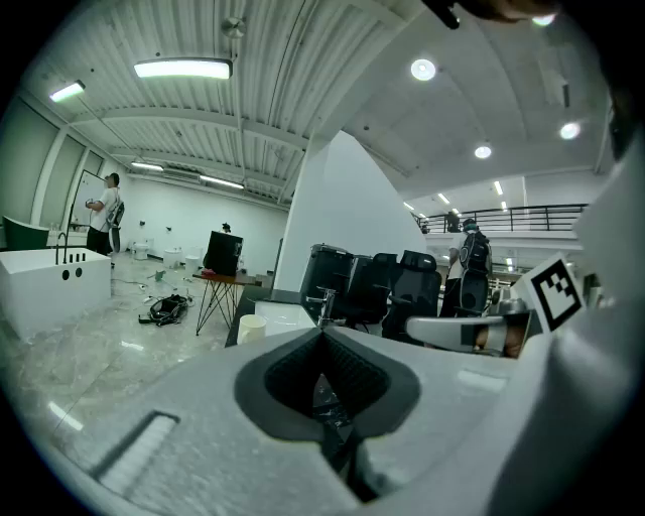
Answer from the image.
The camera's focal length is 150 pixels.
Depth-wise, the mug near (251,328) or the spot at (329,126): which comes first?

Should be the mug near (251,328).

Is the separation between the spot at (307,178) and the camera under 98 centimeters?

Nope

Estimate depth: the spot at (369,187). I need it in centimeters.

The spot at (369,187) sits about 307.6 centimeters away.

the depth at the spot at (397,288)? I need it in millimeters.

Its depth is about 1218 millimeters.

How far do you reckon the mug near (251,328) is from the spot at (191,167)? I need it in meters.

Around 5.141 meters.

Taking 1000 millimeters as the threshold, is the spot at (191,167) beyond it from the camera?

Yep

